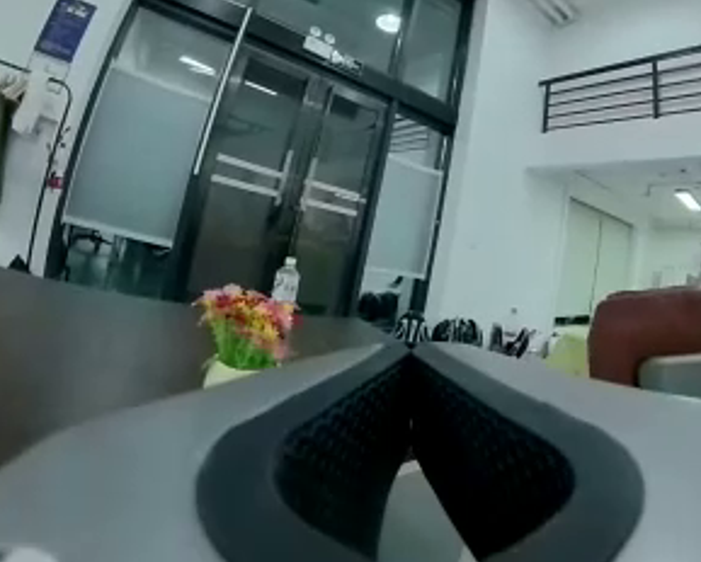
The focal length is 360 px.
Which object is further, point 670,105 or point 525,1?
point 525,1

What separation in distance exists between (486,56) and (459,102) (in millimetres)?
645

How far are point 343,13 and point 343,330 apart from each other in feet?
10.663

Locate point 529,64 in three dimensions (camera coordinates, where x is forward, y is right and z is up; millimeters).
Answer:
(3767, 2309, 2714)

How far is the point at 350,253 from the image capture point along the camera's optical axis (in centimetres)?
350.8

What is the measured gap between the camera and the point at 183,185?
2694 mm

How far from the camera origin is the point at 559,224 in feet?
14.964

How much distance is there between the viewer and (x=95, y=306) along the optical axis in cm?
83.6

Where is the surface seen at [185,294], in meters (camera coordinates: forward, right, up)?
(2.900, -1.287, -0.145)

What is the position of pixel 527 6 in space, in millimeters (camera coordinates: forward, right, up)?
(3584, 2350, 3598)

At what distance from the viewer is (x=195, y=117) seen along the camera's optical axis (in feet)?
8.557

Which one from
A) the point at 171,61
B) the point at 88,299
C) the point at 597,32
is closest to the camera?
the point at 88,299

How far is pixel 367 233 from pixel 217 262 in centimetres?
135.9

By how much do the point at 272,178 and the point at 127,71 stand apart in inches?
56.24

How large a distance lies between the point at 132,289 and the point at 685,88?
545.2cm

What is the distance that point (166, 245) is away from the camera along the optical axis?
2.759m

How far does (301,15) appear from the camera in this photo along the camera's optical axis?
2770 millimetres

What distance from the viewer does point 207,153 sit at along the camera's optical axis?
2711 millimetres

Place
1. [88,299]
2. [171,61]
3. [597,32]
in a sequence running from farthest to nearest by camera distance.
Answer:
[597,32]
[171,61]
[88,299]

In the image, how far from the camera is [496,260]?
400.6 centimetres

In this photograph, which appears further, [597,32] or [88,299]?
[597,32]

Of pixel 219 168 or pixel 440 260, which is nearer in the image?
pixel 219 168

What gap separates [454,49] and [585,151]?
2.017 meters
